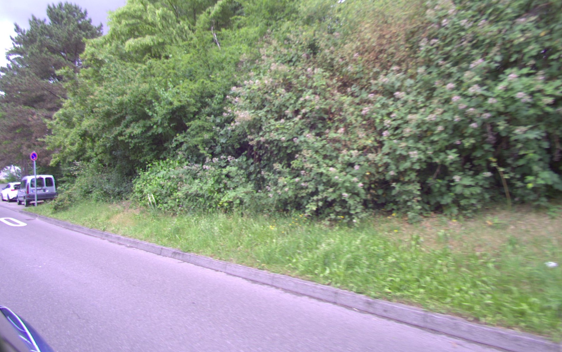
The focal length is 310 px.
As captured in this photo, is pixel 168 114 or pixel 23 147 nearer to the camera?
pixel 168 114

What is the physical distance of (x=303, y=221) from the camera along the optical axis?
240 inches

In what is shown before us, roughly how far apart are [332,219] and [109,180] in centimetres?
1125

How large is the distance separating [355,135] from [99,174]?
40.1 ft

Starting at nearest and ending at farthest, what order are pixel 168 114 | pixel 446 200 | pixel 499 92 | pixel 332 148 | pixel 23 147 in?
pixel 499 92 → pixel 446 200 → pixel 332 148 → pixel 168 114 → pixel 23 147

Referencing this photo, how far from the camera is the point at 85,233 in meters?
8.87

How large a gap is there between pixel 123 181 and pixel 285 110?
9868 mm

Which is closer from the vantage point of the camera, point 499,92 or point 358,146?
point 499,92

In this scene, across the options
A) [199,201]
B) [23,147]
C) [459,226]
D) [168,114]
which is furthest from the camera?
[23,147]

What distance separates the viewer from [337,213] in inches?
220

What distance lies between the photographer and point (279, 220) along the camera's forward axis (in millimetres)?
6430

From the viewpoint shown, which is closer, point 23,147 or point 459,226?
point 459,226

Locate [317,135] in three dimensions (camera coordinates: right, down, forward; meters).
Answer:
(0.69, -0.77, 6.01)

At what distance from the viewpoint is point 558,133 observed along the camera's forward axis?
170 inches

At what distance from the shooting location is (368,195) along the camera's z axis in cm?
583

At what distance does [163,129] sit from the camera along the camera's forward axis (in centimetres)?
898

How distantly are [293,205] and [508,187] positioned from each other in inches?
146

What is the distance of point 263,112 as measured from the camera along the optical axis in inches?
249

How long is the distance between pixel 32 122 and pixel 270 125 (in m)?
22.3

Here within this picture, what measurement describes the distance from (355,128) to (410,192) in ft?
4.66

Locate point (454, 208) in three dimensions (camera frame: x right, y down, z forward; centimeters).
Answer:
(285, 53, 517)

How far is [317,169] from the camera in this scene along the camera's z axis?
5.62 meters

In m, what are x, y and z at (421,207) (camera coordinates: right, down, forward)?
(2.20, 0.48, 4.90)
